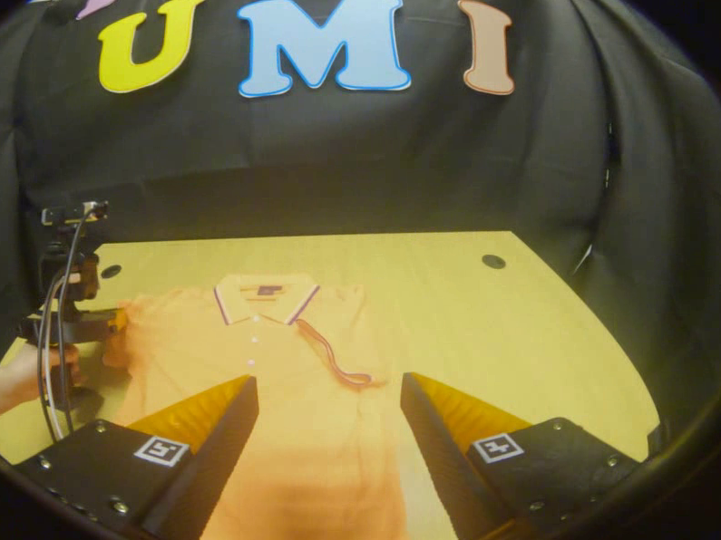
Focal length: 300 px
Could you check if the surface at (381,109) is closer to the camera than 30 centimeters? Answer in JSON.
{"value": false}

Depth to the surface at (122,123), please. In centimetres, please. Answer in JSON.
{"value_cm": 40.5}

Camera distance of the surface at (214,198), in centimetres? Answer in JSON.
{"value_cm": 54.7}

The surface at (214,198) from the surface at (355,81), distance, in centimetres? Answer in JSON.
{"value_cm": 40.8}

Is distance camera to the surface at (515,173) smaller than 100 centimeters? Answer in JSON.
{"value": true}

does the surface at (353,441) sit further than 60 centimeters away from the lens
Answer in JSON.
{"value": false}

